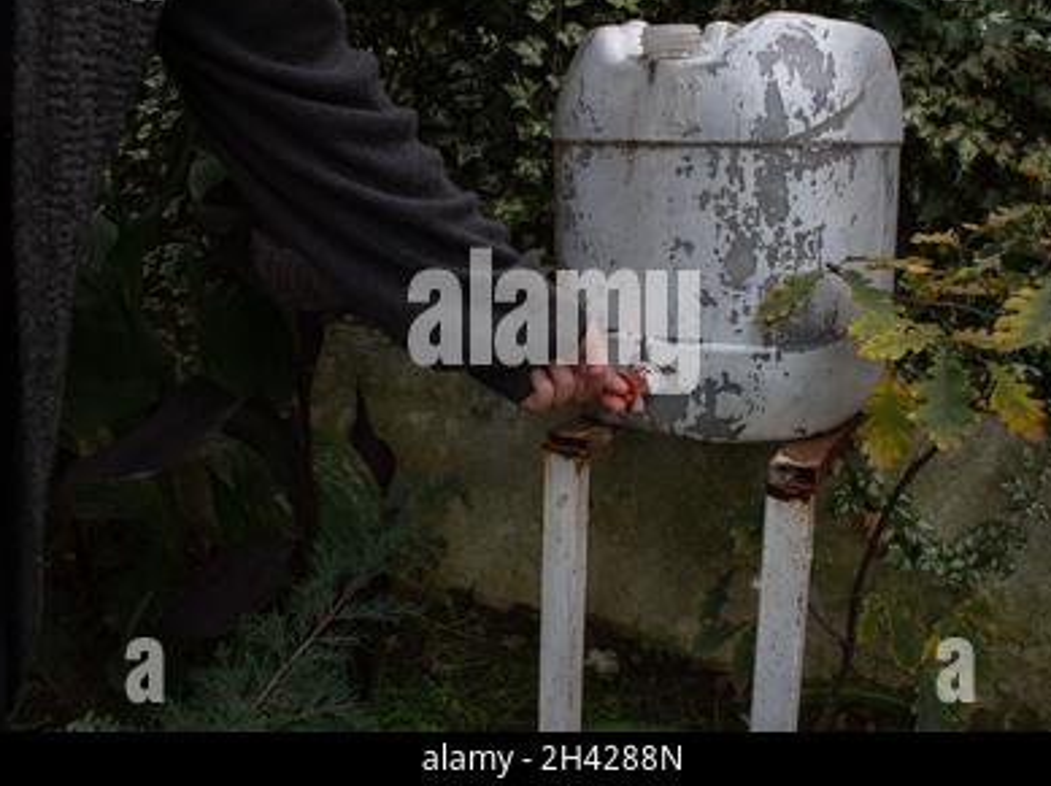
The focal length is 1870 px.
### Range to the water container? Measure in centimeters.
180 centimetres.

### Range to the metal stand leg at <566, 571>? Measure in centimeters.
188 centimetres.

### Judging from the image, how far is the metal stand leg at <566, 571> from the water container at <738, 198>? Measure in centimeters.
41 centimetres.

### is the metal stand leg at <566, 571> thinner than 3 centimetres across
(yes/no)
No.

